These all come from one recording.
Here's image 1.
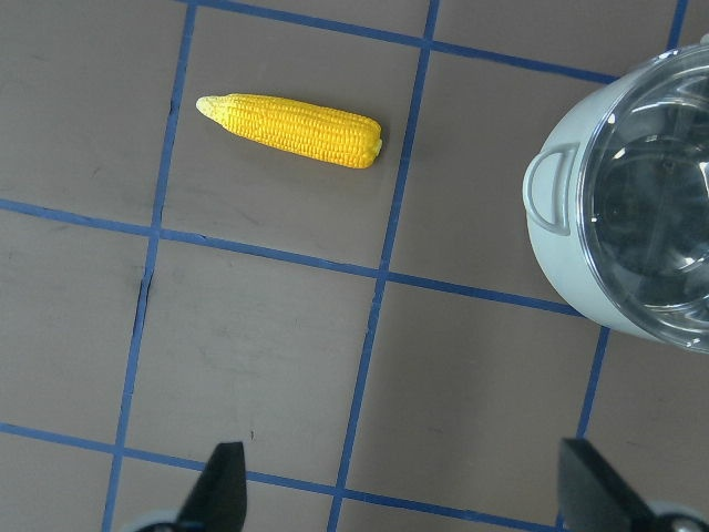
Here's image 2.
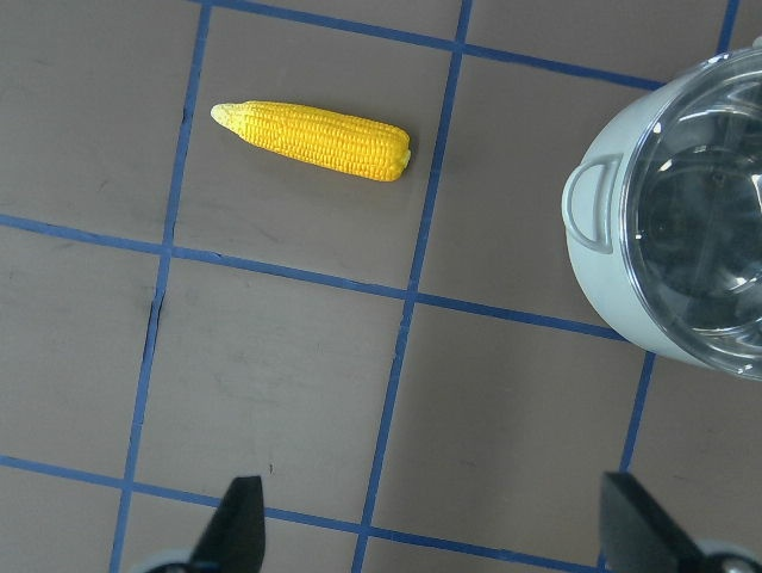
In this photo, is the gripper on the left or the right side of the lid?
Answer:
left
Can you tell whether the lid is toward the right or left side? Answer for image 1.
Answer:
right
